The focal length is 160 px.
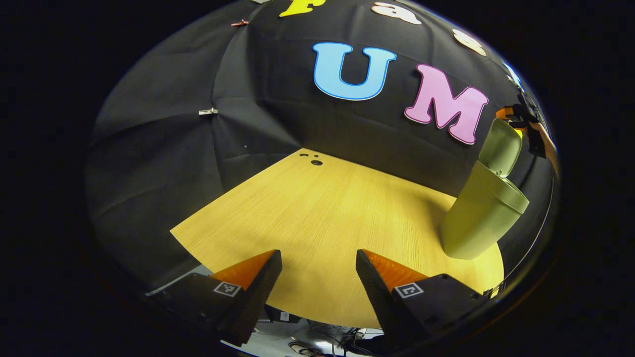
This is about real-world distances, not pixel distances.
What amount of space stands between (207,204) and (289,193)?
1.778 ft

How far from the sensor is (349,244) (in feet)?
1.15

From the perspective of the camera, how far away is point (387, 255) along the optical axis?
325 mm

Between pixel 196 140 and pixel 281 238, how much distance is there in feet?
2.04

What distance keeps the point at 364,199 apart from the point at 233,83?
82.7 cm

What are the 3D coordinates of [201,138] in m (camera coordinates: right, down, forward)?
(-0.527, -0.233, 0.555)

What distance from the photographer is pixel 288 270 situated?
0.26m

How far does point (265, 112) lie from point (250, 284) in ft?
2.65

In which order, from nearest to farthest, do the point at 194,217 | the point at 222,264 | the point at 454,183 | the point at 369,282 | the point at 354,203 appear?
the point at 369,282 < the point at 222,264 < the point at 194,217 < the point at 354,203 < the point at 454,183

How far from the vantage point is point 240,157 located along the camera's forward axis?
747 millimetres

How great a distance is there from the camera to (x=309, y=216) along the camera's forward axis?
0.42m

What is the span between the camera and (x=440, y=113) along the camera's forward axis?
1.436 feet

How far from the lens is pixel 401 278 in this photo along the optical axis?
86 millimetres

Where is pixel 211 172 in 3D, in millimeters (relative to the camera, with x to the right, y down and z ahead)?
(-529, -61, 661)

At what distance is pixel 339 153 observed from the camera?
0.76m

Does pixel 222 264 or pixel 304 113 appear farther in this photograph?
pixel 304 113

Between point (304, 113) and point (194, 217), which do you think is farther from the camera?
point (304, 113)

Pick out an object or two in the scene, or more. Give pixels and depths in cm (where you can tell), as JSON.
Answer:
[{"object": "garbage bin", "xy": [476, 218]}, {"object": "pale wooden desk", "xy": [317, 218], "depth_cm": 41.6}, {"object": "black cloth wall", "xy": [163, 148]}]
